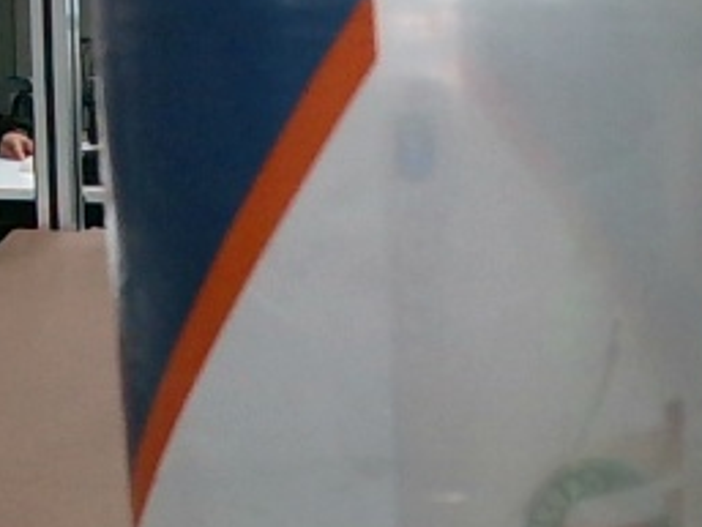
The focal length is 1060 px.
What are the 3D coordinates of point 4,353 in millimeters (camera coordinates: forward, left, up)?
(764, 231, -61)

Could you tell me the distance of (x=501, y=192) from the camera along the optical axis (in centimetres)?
8.9

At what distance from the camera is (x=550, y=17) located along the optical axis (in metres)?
0.09

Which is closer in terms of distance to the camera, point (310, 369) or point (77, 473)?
point (310, 369)

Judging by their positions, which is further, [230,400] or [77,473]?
[77,473]

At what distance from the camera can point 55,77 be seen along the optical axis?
1.25 meters

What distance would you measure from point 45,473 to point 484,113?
19.20 inches

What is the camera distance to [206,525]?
10.3 cm

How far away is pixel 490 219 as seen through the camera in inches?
3.50

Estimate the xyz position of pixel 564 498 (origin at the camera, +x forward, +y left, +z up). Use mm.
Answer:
(95, -19, -21)

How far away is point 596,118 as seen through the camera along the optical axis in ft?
0.29

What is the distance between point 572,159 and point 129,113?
0.04 meters

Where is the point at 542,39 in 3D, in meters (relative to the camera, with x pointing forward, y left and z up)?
(0.086, -0.016, 0.019)

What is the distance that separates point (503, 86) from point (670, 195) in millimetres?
20

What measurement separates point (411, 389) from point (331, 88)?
26 mm

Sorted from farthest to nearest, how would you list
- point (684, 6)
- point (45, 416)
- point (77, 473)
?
point (45, 416)
point (77, 473)
point (684, 6)

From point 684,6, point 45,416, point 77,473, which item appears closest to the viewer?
point 684,6

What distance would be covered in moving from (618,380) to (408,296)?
2.1 cm

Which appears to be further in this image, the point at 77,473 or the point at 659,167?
the point at 77,473

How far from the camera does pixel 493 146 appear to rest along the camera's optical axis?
0.288 feet

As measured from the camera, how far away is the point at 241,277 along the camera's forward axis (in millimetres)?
95

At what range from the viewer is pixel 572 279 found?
0.09 metres
